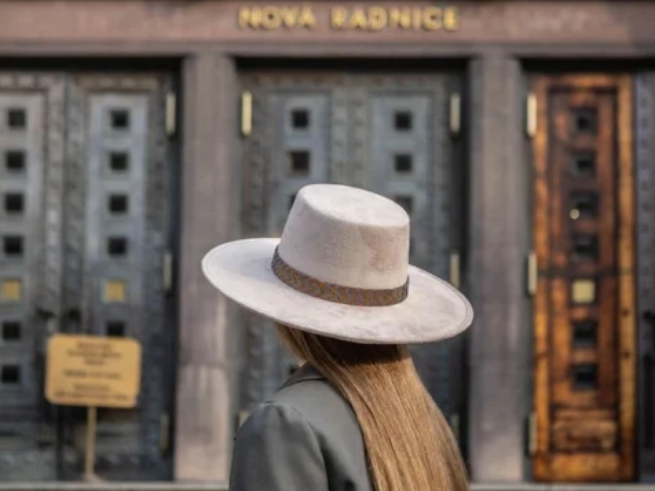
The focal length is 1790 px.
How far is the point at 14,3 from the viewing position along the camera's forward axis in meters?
14.9

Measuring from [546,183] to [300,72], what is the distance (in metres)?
2.26

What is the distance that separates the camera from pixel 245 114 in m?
14.9

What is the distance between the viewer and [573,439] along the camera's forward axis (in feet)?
47.9

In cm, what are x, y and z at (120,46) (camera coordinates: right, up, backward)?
(-172, 166, -1481)

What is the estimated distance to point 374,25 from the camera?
14.8 metres

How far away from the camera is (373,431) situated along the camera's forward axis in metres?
3.52

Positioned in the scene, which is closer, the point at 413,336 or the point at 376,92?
the point at 413,336

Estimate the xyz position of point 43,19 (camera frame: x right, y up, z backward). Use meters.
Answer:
(-2.37, 1.88, -14.86)

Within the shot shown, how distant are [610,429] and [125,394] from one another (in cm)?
394

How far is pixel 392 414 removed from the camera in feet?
11.7

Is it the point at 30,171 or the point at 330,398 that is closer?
the point at 330,398

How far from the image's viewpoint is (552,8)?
14.7 metres

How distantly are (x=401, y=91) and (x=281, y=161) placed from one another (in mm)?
1165

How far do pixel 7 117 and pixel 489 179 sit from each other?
4.07 metres

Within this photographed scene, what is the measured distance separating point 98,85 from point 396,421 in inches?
465

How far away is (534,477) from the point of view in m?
14.4

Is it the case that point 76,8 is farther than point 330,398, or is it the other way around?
point 76,8

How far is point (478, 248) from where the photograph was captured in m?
14.5

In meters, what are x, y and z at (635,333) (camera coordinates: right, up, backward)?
(2.52, -0.72, -14.68)

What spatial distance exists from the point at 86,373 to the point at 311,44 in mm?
3258
